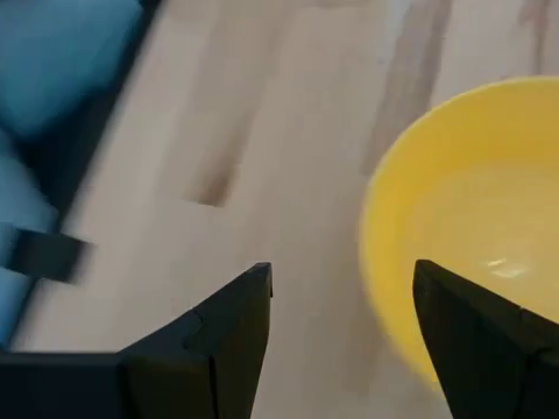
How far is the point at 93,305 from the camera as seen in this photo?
0.695ft

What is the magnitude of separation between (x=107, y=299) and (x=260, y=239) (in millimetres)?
92

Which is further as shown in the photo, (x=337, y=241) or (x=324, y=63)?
(x=324, y=63)

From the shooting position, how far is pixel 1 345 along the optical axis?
0.221 metres

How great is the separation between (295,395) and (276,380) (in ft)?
0.035

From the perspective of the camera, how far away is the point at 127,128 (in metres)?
0.242

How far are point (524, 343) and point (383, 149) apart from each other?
141mm

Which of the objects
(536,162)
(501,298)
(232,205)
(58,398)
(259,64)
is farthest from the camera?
(259,64)

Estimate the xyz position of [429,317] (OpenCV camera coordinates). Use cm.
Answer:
(3.7, 2.7, 9.1)

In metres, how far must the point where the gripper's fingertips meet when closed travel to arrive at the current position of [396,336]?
0.032

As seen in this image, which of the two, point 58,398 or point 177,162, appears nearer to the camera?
point 58,398

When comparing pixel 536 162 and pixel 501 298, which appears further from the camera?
pixel 536 162

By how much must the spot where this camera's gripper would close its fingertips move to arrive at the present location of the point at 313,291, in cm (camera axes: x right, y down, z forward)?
(-0.1, 2.0, 7.0)

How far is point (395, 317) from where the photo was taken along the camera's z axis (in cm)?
12.7

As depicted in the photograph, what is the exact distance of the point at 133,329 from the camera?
0.658ft

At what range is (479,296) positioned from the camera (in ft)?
0.252

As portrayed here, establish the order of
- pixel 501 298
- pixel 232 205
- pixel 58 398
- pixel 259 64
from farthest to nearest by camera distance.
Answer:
1. pixel 259 64
2. pixel 232 205
3. pixel 501 298
4. pixel 58 398

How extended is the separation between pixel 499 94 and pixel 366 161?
69mm

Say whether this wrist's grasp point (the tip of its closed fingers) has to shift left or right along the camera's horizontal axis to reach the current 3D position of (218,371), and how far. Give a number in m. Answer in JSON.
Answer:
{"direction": "left", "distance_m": 0.027}

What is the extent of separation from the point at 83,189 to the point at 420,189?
0.651ft

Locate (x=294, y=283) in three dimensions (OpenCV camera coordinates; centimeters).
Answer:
(0.7, 3.6, 18.2)

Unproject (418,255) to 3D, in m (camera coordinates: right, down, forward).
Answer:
(0.061, 0.020, 0.160)

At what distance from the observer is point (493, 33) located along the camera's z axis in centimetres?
18.9

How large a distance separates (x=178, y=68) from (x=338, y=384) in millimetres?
208

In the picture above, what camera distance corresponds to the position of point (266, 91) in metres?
0.220

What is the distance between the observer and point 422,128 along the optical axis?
13.7 centimetres

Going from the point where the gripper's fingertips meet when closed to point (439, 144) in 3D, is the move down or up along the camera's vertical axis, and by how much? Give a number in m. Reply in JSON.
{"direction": "up", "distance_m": 0.045}
